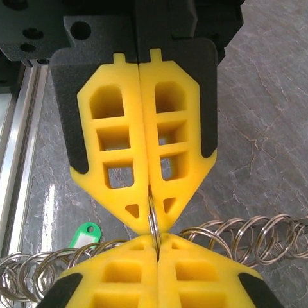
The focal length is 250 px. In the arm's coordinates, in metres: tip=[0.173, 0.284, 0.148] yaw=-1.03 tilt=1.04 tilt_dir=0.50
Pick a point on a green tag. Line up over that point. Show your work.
Green tag: pixel (85, 234)
Spot straight below the gripper: (150, 284)
Offset right in the image ≈ -0.058 m
Offset up in the image ≈ 0.039 m
Image right, in the arm's axes = (cos(yaw), sin(yaw)) = (cos(-1.03), sin(-1.03)) = (0.515, -0.857)
Image up, in the arm's axes = (-sin(yaw), cos(yaw)) = (0.857, 0.515)
Move = offset right * image right + offset up * image up = -0.058 * (0.515, -0.857) + 0.039 * (0.857, 0.515) = (0.004, 0.070) m
Goal = tip + move = (0.173, 0.284) + (0.004, 0.070) = (0.177, 0.354) m
Distance to move = sqrt(0.004^2 + 0.070^2) = 0.070 m
Lined up already (within 0.02 m)? 0.070 >= 0.02, so no
